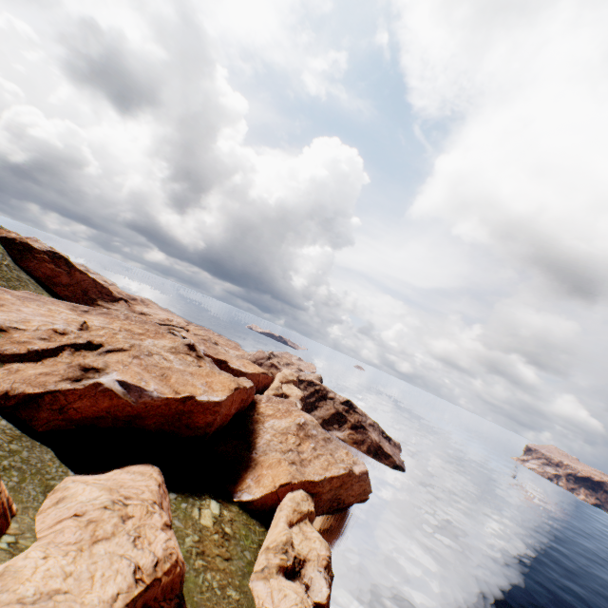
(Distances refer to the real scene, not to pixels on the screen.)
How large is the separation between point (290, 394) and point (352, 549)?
38.7m

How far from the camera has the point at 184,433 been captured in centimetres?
4175

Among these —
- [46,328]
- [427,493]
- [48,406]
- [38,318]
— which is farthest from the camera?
[427,493]

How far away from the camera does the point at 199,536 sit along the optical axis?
28.5 metres

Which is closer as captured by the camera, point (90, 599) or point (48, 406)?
point (90, 599)

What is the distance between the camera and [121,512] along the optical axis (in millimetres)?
21375

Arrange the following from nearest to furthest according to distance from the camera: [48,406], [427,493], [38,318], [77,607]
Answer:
[77,607]
[48,406]
[38,318]
[427,493]

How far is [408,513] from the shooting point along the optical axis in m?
57.0

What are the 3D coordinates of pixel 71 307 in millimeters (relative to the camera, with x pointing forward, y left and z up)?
(53094, 40567, -581)

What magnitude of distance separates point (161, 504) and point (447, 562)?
152 feet

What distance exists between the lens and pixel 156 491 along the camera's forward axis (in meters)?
26.1

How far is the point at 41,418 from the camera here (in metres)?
27.5

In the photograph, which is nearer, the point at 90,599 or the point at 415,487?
the point at 90,599

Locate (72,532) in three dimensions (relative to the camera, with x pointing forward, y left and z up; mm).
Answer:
(18797, 14303, -14127)

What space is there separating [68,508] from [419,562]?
4658cm

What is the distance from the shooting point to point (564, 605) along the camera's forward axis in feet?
162

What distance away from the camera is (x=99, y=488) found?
23.1 m

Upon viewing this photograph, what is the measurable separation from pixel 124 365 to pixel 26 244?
4521 centimetres

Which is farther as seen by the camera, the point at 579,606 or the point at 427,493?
the point at 427,493

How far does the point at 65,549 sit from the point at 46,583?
9.88 ft

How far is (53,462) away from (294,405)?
142 feet

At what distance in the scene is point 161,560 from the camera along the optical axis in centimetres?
1938

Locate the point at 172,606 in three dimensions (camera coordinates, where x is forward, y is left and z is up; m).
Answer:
(18.66, 8.07, -18.57)
